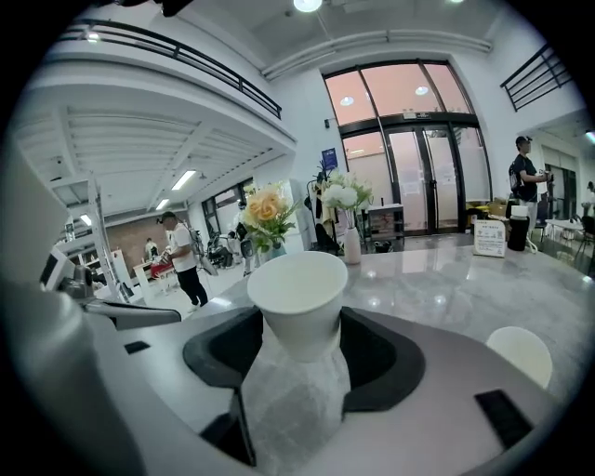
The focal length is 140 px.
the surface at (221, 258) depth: 167.4 in
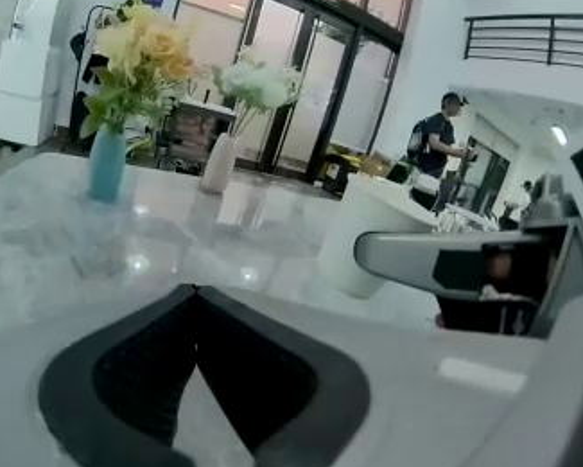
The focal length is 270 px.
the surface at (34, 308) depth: 6.6 in
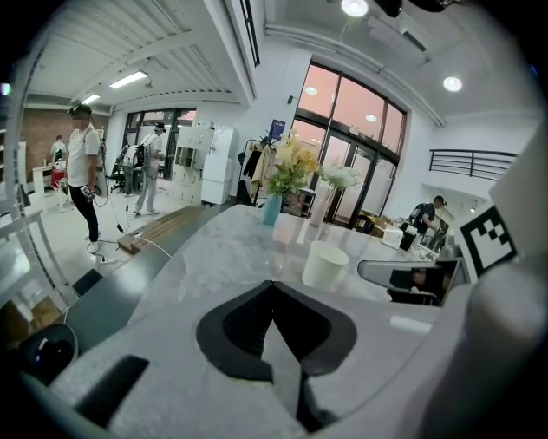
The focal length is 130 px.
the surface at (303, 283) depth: 9.3 in
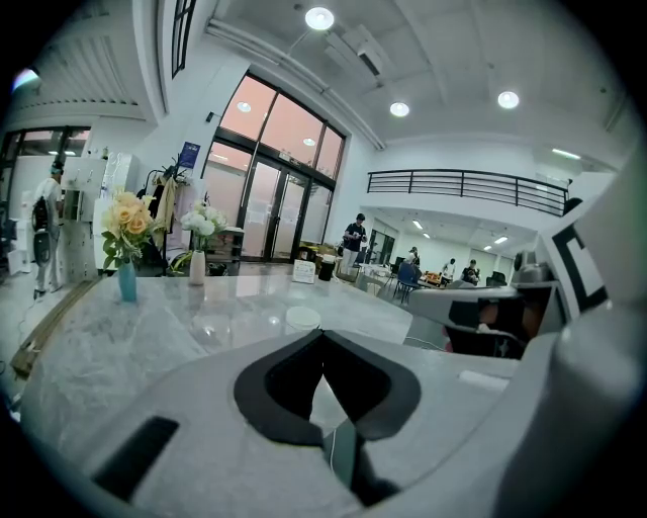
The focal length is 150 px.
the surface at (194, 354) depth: 8.5 in
